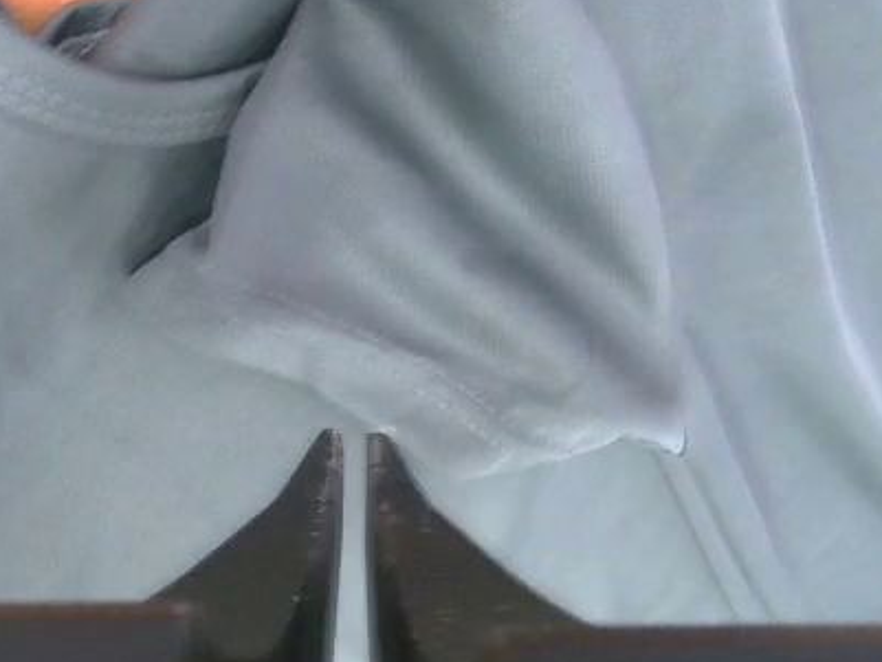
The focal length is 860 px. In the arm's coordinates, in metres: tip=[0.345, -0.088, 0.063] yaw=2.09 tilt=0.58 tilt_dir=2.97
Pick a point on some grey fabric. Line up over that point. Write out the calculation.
Grey fabric: pixel (555, 172)
Where the gripper would land: (265, 347)
Error right in the image ≈ 0.072 m
Error up in the image ≈ 0.034 m
Image right, in the arm's axes = (cos(yaw), sin(yaw)) = (cos(2.09), sin(2.09)) = (-0.496, 0.868)
Image up, in the arm's axes = (-sin(yaw), cos(yaw)) = (-0.868, -0.496)
Move = error right × image right + error up × image up = 0.072 × (-0.496, 0.868) + 0.034 × (-0.868, -0.496) = (-0.065, 0.046) m
Target = tip + move = (0.345, -0.088) + (-0.065, 0.046) = (0.280, -0.042) m
Length of the move = √((-0.065)² + 0.046²) = 0.080 m
Lined up before moving (within 0.02 m)? 0.080 ≥ 0.02, so no
